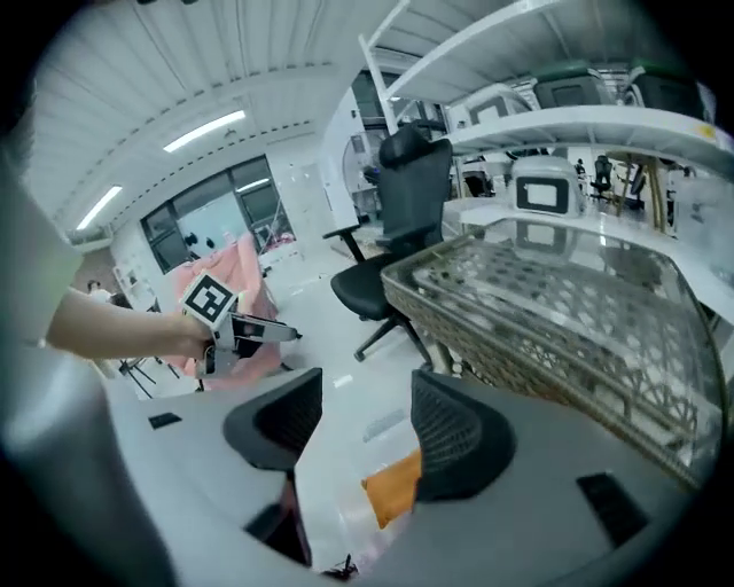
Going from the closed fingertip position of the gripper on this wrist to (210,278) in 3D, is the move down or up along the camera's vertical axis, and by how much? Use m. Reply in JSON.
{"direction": "up", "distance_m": 0.067}

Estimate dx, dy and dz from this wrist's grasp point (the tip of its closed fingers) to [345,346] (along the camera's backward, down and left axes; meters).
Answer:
(-0.975, 0.328, 0.150)

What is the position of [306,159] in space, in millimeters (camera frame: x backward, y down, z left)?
(-3049, -2693, 1330)

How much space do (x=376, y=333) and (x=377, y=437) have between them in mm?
516

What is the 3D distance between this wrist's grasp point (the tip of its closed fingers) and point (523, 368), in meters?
0.158

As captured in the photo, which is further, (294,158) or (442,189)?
(294,158)

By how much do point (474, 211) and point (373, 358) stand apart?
94.5cm

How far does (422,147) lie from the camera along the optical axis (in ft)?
2.068

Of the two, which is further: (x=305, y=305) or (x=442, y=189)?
(x=305, y=305)

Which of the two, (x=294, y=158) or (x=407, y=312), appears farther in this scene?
(x=294, y=158)

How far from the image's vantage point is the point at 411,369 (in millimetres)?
818

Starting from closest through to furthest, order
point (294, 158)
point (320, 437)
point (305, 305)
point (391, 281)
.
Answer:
point (391, 281)
point (320, 437)
point (305, 305)
point (294, 158)

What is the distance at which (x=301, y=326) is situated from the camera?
4.628ft

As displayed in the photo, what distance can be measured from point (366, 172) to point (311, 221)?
2.142 meters

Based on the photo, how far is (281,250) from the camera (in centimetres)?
317.0

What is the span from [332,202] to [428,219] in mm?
3042

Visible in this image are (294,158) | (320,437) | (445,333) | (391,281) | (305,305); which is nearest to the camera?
(445,333)

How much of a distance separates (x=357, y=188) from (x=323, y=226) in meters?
1.268

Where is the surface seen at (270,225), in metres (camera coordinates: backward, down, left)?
(-3.352, -1.361, 2.171)

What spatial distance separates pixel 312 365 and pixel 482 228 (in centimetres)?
111.6

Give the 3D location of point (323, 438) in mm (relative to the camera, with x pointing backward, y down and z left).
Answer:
(-604, 659, 201)

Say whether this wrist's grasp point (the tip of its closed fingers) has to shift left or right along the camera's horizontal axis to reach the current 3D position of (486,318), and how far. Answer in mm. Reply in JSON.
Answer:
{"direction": "right", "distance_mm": 156}

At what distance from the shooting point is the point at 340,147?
3206 millimetres

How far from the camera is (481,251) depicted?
36.5 centimetres

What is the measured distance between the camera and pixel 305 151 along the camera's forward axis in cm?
297.2

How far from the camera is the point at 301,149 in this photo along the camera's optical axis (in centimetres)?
291.7

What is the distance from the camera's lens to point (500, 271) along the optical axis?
0.279 metres
